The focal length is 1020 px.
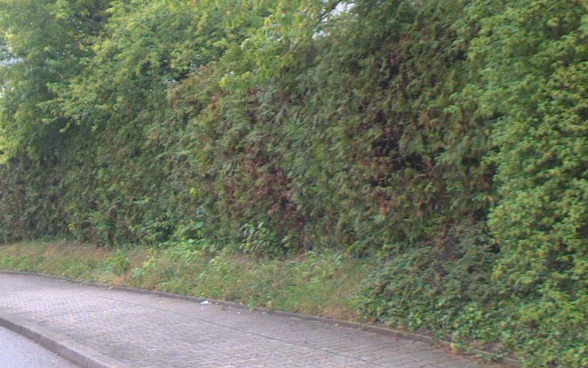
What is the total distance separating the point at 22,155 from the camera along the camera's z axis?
21716mm

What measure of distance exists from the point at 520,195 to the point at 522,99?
2.38ft

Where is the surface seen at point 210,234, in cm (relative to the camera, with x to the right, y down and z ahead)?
(-123, 71, 1495)

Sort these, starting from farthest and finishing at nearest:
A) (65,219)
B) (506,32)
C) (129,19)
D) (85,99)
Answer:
(65,219) → (129,19) → (85,99) → (506,32)

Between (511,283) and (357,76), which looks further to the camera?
(357,76)

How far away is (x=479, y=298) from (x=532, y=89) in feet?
5.78

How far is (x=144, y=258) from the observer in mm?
16673

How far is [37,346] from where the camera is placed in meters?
10.6

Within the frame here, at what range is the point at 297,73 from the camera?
1222cm

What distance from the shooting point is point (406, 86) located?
380 inches

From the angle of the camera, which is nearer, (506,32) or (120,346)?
(506,32)

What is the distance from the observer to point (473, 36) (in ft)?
29.3

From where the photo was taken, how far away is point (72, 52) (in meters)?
19.7

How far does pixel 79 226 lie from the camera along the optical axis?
66.3 feet

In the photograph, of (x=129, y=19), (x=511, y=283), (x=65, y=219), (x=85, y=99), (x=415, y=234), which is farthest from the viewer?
(x=65, y=219)

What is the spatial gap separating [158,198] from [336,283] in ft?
20.1

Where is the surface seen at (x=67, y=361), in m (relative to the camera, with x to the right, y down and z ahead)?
(-2.17, 1.63, 9.63)

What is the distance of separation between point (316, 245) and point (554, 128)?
17.2 ft

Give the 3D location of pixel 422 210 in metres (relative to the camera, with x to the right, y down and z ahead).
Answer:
(1.19, 0.24, 9.68)

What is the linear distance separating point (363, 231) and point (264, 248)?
9.26ft

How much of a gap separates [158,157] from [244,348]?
25.4 feet

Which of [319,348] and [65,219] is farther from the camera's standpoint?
[65,219]

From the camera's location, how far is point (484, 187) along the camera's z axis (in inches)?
362
